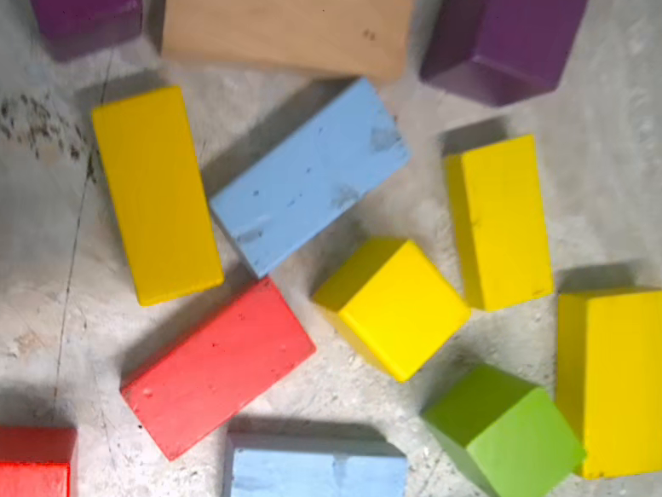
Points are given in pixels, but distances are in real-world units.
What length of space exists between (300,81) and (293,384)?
97 mm

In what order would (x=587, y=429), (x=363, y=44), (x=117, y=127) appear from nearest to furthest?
(x=117, y=127) → (x=363, y=44) → (x=587, y=429)

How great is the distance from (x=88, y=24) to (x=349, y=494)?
16.2 cm

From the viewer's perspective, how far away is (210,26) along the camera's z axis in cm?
17.6

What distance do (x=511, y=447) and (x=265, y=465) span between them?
78 mm

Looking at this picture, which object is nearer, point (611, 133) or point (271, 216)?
point (271, 216)

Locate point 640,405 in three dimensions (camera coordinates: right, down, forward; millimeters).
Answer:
(101, 52, 232)

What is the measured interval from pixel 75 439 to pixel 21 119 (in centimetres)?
10.0

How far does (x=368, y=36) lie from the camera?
192 mm

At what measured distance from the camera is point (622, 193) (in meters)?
0.241

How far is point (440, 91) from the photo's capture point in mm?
216

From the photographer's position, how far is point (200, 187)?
0.178m

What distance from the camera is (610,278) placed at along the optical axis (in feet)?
0.795

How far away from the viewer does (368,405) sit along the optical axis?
0.217 m

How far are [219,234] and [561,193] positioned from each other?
0.121 m

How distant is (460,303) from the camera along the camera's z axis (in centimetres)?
19.1

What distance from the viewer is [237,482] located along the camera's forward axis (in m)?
0.188

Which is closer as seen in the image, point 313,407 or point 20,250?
point 20,250

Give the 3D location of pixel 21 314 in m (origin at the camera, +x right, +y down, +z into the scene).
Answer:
(-0.103, 0.020, 0.173)

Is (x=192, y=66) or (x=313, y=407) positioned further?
(x=313, y=407)

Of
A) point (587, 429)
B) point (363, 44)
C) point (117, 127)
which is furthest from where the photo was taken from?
point (587, 429)

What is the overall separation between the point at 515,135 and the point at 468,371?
7.8 cm

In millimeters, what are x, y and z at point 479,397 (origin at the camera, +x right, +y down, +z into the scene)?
(47, 48, 212)
